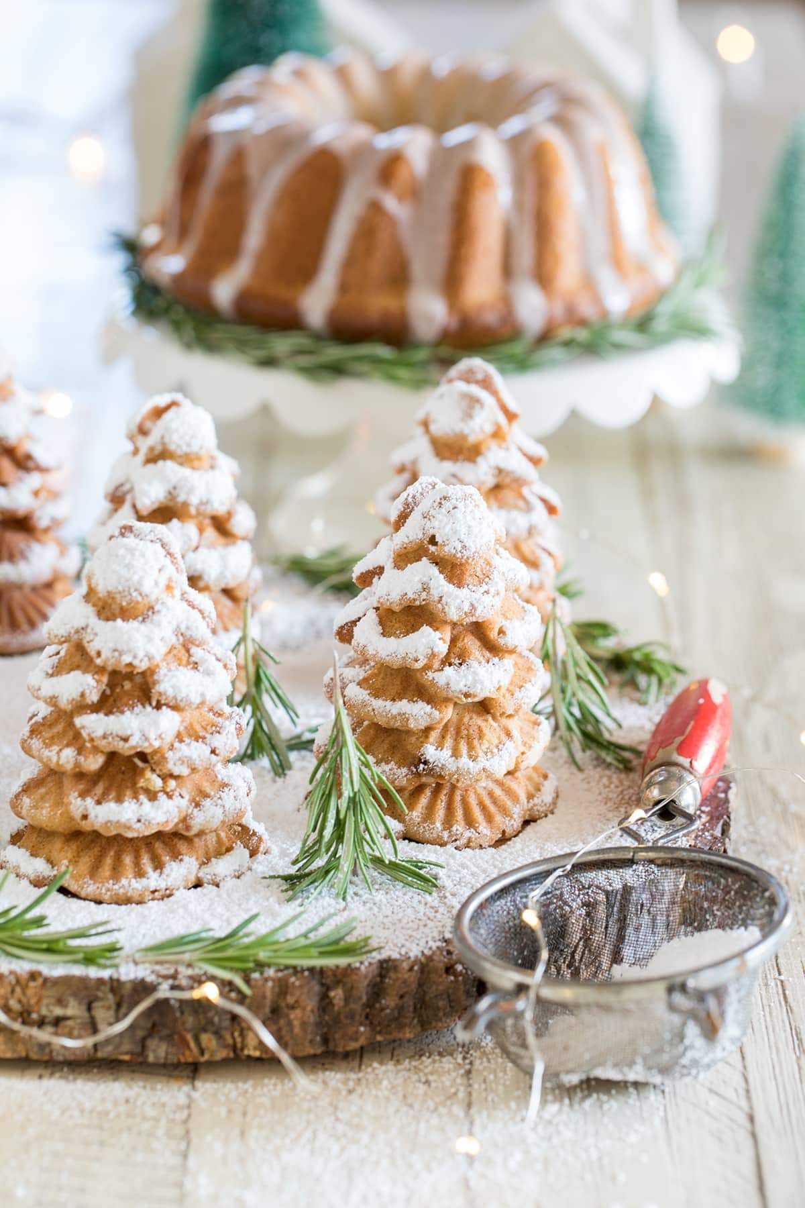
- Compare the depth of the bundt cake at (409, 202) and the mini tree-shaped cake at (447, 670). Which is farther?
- The bundt cake, it's more distant.
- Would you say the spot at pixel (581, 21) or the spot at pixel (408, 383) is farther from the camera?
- I'd go with the spot at pixel (581, 21).
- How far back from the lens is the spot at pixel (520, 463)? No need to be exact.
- 30 inches, roughly.
